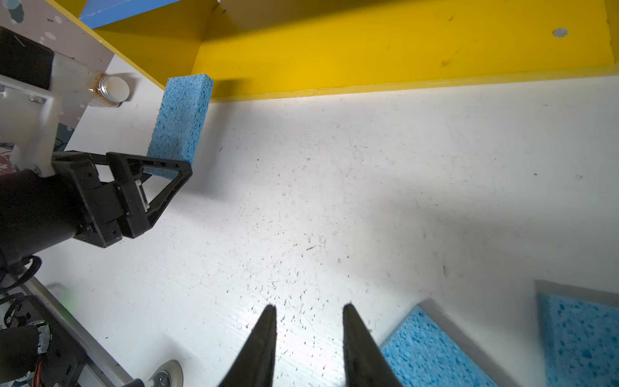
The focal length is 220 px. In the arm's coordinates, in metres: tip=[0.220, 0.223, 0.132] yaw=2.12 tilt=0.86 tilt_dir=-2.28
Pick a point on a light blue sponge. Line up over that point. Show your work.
Light blue sponge: pixel (426, 360)
Spot straight below the gripper: (351, 291)
Offset right in the picture ≈ 0.055 m
Offset up in the picture ≈ -0.042 m
Picture right, in the arm's axes = (cos(yaw), sin(yaw)) = (cos(2.12), sin(2.12)) = (-0.522, 0.853)
Picture up, in the arm's axes = (-sin(yaw), cos(yaw)) = (-0.853, -0.522)
Move = offset right * picture right + offset up * picture up = 0.055 * (-0.522, 0.853) + (-0.042) * (-0.853, -0.522) = (0.007, 0.069) m
Goal = tip + move = (0.220, 0.223) + (0.007, 0.069) = (0.227, 0.292) m
Length of the move = sqrt(0.007^2 + 0.069^2) = 0.069 m
Lined up before the move (within 0.02 m)? 0.069 >= 0.02, so no
